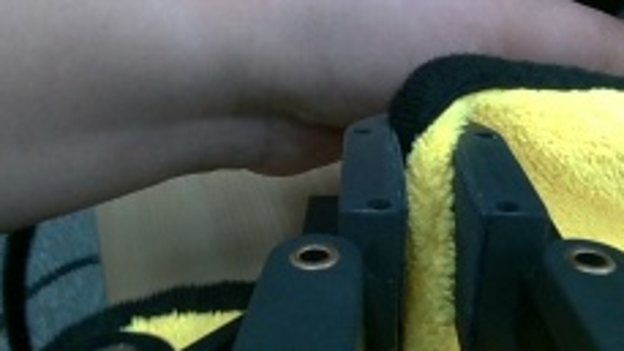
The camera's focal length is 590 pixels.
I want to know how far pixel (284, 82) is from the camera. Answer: Approx. 151 millimeters
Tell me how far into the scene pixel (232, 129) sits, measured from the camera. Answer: Approx. 164 millimeters
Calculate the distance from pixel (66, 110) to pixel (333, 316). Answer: Approx. 106 millimeters
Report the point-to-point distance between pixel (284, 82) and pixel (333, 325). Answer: Approx. 99 millimeters
